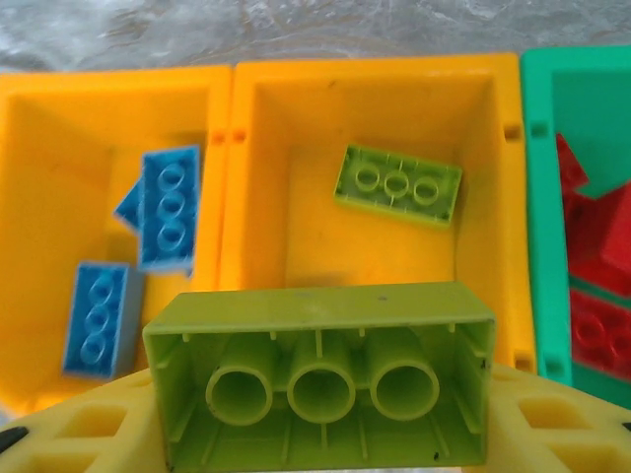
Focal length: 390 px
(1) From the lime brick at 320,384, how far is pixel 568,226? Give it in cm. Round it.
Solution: About 17 cm.
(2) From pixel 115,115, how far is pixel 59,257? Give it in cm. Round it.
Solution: About 9 cm.
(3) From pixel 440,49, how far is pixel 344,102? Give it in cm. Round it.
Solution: About 11 cm.
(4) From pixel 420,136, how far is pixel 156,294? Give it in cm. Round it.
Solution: About 18 cm.
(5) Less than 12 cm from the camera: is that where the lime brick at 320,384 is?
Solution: yes
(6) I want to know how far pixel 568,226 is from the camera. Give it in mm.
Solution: 191 mm or so.
